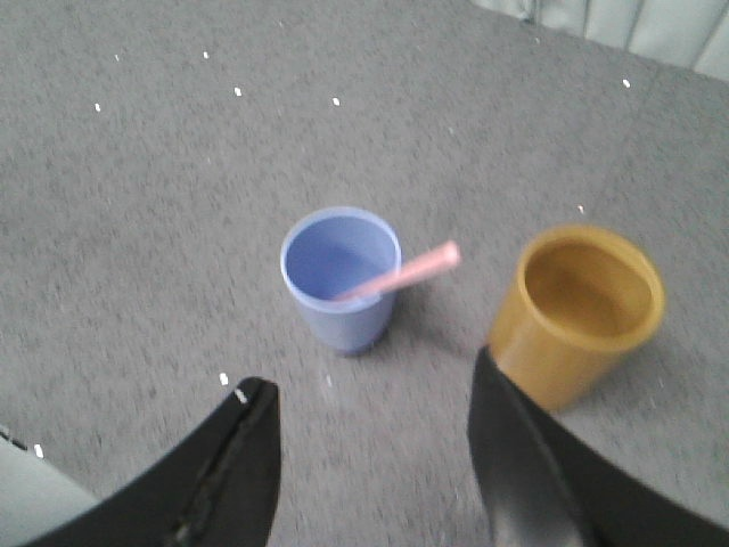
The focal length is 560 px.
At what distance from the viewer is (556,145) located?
21.63 inches

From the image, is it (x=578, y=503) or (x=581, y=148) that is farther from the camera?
(x=581, y=148)

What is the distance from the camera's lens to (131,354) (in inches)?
17.53

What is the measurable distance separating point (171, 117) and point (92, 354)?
26.1cm

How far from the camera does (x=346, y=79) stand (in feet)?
1.99

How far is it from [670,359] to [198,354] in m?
0.36

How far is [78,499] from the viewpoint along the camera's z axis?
389 millimetres

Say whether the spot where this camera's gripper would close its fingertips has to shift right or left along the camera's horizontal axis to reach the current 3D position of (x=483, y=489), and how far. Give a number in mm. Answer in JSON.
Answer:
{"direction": "right", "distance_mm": 20}

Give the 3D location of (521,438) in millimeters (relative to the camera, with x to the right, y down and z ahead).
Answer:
(24, 27, 85)

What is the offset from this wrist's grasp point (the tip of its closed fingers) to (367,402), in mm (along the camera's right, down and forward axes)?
(2, 74, 303)

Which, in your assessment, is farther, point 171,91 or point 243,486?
point 171,91

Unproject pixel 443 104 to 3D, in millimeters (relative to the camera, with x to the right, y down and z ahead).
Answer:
(86, -162, 584)

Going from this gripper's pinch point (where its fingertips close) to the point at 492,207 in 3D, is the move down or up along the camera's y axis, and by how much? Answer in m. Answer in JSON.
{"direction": "up", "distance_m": 0.080}

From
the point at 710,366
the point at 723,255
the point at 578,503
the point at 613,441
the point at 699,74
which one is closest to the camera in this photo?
the point at 578,503

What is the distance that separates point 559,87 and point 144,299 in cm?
46.1

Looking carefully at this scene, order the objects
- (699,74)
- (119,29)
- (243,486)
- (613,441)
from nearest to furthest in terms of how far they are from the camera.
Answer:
(243,486)
(613,441)
(699,74)
(119,29)

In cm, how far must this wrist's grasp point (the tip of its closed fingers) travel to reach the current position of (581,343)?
21.5

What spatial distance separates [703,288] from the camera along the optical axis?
1.522 feet

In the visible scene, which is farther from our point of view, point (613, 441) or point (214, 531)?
point (613, 441)

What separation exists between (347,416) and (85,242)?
283 millimetres

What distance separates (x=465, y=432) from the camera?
0.41m

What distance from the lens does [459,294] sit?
0.47 m

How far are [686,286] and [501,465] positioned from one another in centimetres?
44.6

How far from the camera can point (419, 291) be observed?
1.534 feet

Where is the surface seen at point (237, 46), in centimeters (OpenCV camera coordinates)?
(-14.0, -24.3, 64.1)

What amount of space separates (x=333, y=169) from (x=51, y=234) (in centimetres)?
26.1

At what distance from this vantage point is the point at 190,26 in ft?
2.17
